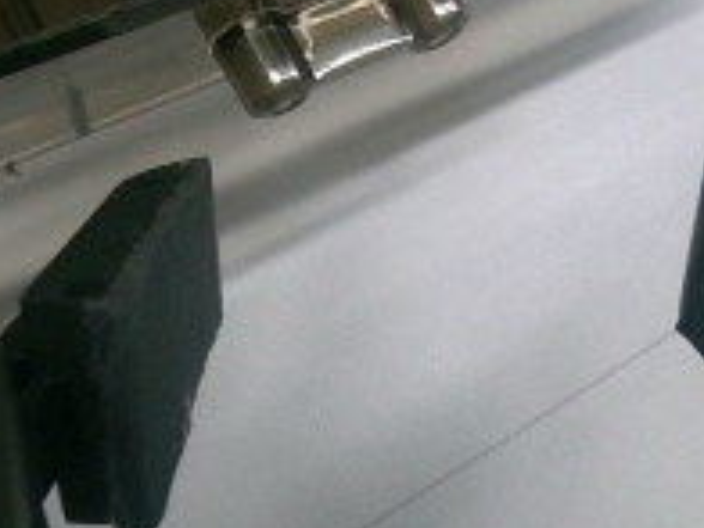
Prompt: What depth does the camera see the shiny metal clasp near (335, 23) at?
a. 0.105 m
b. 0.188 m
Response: a

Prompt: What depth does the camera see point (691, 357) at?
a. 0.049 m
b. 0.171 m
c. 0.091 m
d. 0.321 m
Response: b

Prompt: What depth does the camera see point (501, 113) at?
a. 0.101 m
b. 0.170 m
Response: b

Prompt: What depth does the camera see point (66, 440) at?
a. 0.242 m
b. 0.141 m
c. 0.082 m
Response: c

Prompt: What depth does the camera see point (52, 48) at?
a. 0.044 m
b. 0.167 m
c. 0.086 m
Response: c

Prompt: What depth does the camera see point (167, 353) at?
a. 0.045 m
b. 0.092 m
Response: b

